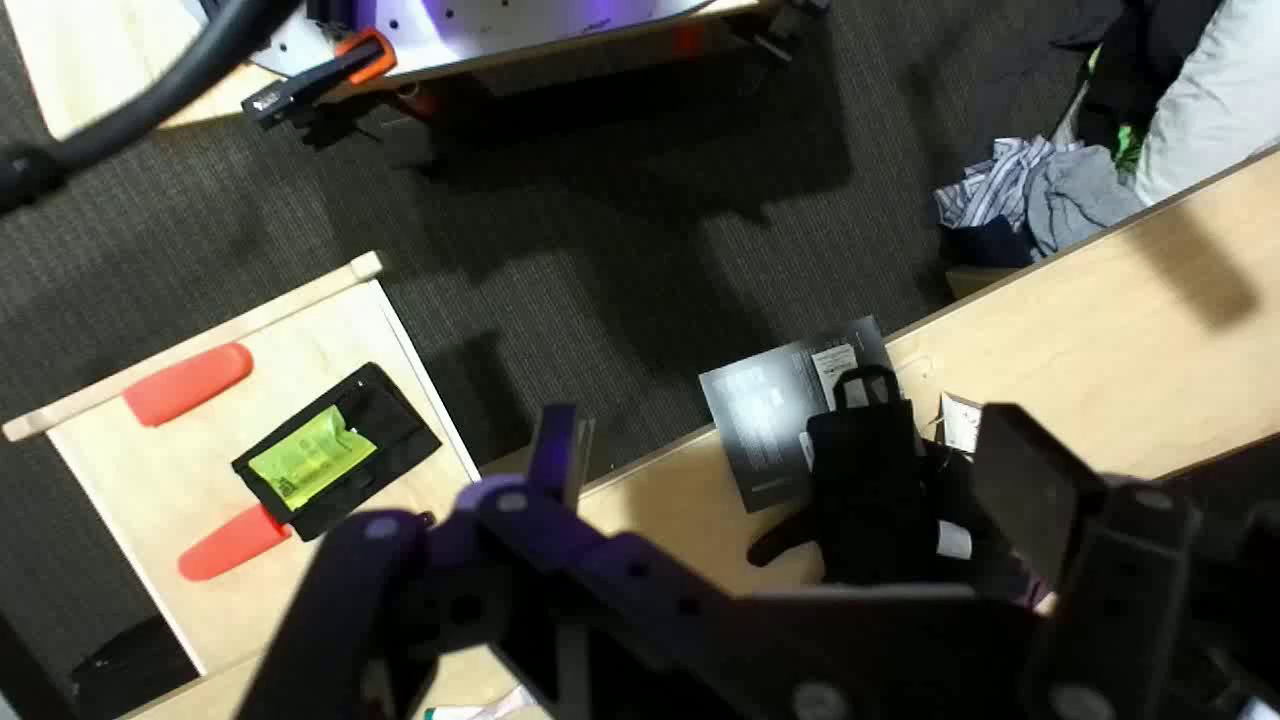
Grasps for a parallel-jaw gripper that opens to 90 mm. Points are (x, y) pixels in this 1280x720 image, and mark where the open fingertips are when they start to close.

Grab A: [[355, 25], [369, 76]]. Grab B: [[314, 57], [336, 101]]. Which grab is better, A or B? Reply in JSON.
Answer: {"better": "B", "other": "off_balance"}

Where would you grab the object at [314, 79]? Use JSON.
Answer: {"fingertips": [[303, 63], [331, 108]]}

